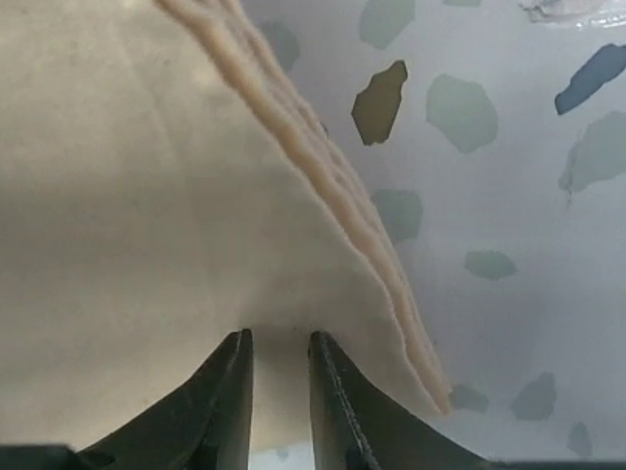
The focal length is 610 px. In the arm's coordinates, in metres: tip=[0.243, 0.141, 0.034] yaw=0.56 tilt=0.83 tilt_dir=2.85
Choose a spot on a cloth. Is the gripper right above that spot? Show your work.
Cloth: pixel (58, 174)
Going straight down, the gripper lands at: (333, 317)
Gap right in the image ≈ -0.070 m
Gap up in the image ≈ 0.037 m
Image right, in the arm's axes = (cos(yaw), sin(yaw)) = (cos(0.56), sin(0.56)) = (0.847, 0.531)
Image up, in the arm's axes = (-sin(yaw), cos(yaw)) = (-0.531, 0.847)
Move = gap right × image right + gap up × image up = -0.070 × (0.847, 0.531) + 0.037 × (-0.531, 0.847) = (-0.079, -0.006) m
Goal = tip + move = (0.243, 0.141) + (-0.079, -0.006) = (0.164, 0.135) m
Distance to move = √((-0.079)² + (-0.006)²) = 0.079 m
Lined up (within 0.02 m)? 0.079 ≥ 0.02, so no
